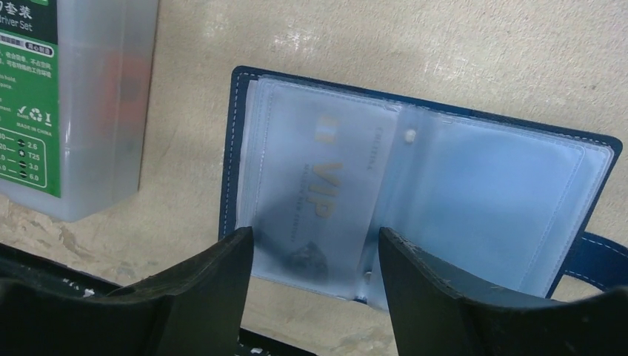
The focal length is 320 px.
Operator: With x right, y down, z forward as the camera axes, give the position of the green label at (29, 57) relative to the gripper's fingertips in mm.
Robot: -101, -70, -35
